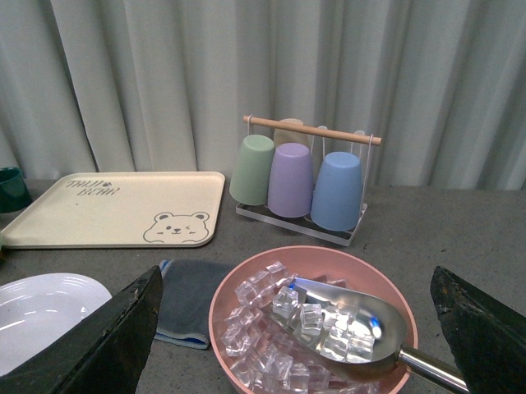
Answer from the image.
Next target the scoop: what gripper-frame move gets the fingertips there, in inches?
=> 4.2 in right, 7.2 in down and 5.2 in forward, relative to the hand.
